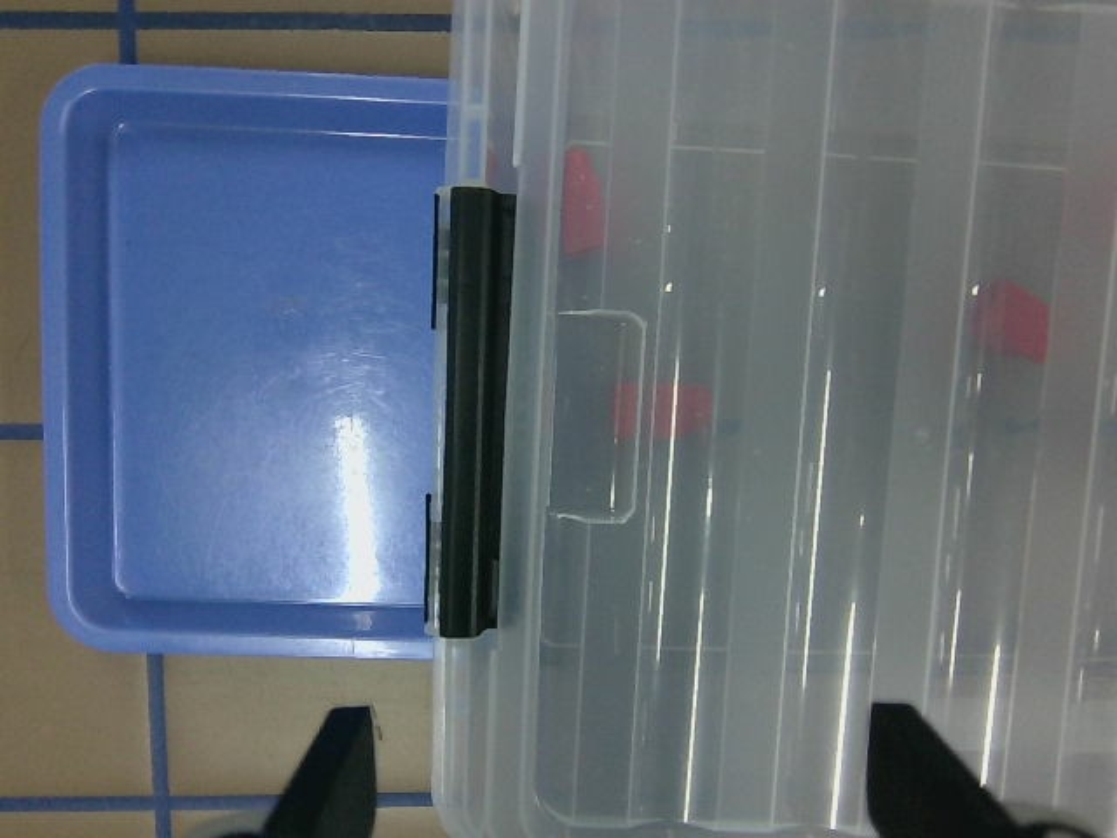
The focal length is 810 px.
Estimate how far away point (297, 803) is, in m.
0.112
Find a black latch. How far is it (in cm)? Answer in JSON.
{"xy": [482, 213], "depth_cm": 31.2}
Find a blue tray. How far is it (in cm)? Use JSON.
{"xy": [238, 219], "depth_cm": 47.7}
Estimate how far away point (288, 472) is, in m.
0.490
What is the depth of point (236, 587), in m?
0.495
